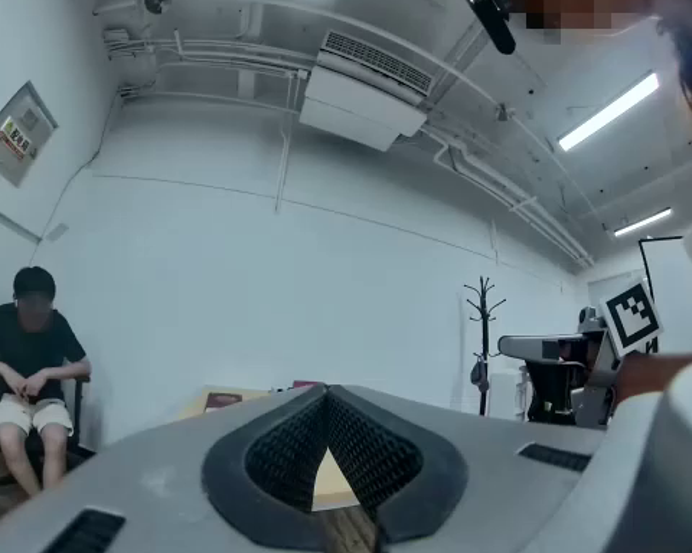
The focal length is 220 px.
the spot at [411, 415] z distance from camera: 7 cm
direct distance the spot at [472, 100]–the spot at [446, 187]: 106 cm
further back: the spot at [342, 126] or the spot at [446, 187]: the spot at [446, 187]
measured distance the spot at [411, 415] to the spot at [382, 107]: 197 cm
the spot at [463, 439] observed depth: 6 cm
direct distance the spot at [342, 126]–the spot at [463, 439]: 206 cm
depth of the spot at [472, 100]: 188 cm
